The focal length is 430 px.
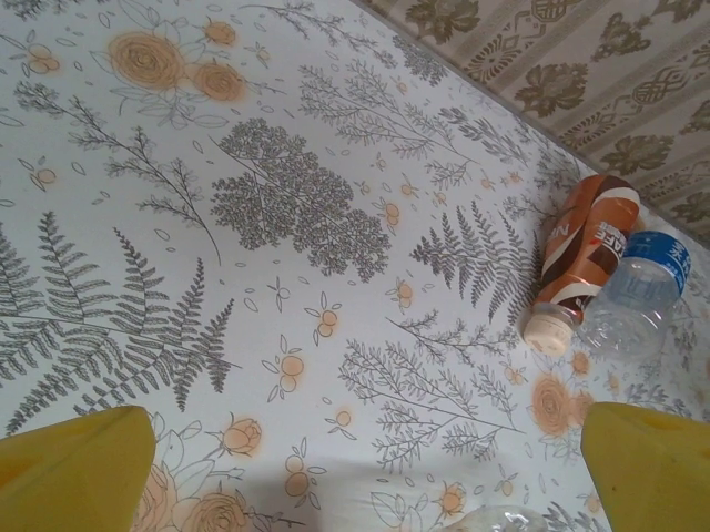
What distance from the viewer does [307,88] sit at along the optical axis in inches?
12.11

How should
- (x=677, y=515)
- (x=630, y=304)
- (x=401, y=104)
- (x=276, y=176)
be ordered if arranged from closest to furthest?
1. (x=677, y=515)
2. (x=276, y=176)
3. (x=401, y=104)
4. (x=630, y=304)

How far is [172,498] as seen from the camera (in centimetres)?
19.7

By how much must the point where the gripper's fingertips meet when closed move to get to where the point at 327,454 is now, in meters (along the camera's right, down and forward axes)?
(-0.019, 0.070, 0.144)

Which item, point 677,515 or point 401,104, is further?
point 401,104

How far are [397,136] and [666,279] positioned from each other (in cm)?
26.1

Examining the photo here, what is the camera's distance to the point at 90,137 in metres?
0.225

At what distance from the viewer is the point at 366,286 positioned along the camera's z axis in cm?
28.3

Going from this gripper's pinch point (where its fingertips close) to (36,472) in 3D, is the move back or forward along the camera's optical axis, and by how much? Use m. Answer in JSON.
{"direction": "back", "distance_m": 0.029}

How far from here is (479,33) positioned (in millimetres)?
400

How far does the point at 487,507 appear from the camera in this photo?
0.278 m

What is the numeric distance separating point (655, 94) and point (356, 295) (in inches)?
14.73

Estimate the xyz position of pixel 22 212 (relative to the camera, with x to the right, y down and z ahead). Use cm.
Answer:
(-15.8, -2.6, 20.1)

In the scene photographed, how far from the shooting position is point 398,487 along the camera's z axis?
25.3 centimetres

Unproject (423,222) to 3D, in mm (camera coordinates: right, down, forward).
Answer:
(48, -33, 324)

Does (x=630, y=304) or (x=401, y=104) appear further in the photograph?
(x=630, y=304)

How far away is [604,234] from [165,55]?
0.335 m

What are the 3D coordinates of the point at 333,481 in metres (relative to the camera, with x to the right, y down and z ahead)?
(-0.014, 0.118, 0.235)

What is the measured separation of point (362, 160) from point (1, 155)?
205mm

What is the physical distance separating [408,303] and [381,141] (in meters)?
0.125

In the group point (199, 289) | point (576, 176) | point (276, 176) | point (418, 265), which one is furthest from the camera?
point (576, 176)

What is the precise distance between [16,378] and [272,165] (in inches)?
6.75

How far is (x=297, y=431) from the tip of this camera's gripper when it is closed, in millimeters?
154

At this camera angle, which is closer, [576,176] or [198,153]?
[198,153]

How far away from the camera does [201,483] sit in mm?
204

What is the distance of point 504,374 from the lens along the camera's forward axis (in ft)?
1.046

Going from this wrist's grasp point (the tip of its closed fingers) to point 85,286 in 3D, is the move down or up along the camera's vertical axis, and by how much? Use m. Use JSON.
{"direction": "up", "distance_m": 0.025}
